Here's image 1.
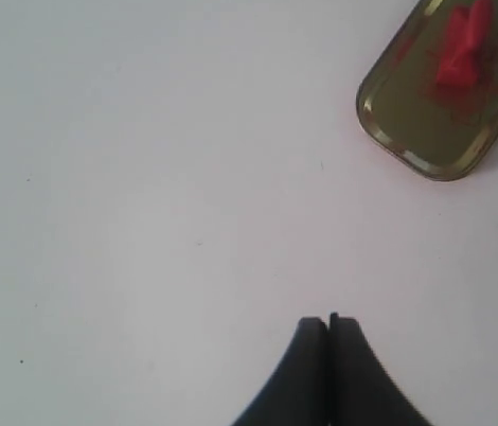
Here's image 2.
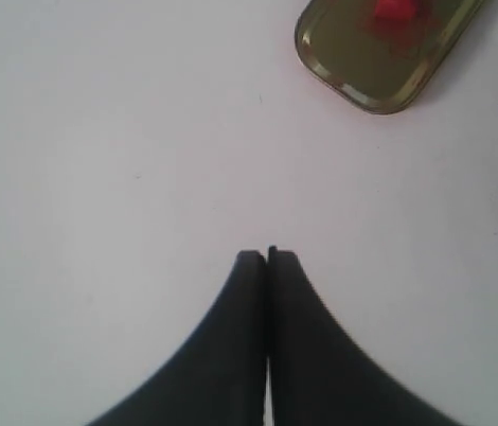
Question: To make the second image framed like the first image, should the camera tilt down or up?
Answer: Up

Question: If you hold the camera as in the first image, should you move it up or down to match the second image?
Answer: Down

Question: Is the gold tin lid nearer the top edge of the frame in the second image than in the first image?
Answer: Yes

